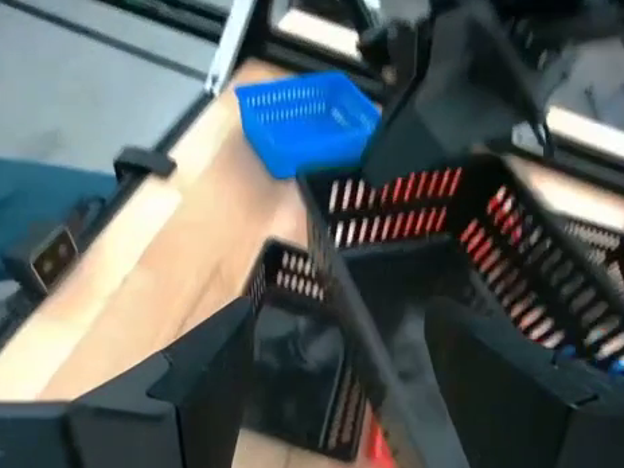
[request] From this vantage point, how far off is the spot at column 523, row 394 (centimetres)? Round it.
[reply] 7 centimetres
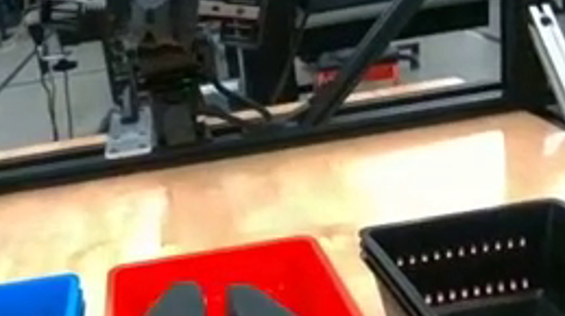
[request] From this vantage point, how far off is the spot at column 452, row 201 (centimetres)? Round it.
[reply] 59 centimetres
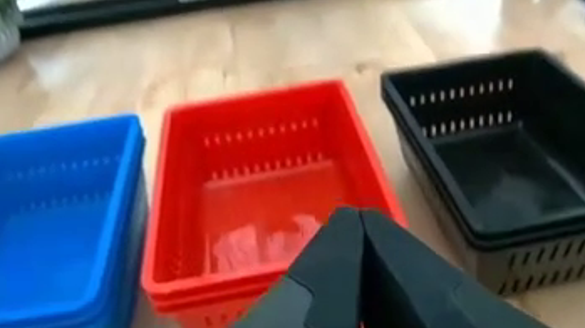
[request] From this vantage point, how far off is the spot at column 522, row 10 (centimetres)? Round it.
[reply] 56 centimetres
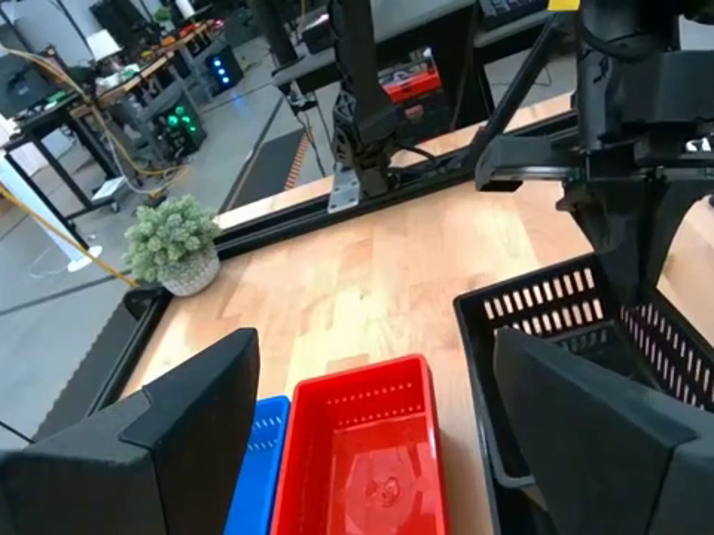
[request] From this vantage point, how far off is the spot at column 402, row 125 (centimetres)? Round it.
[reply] 68 centimetres
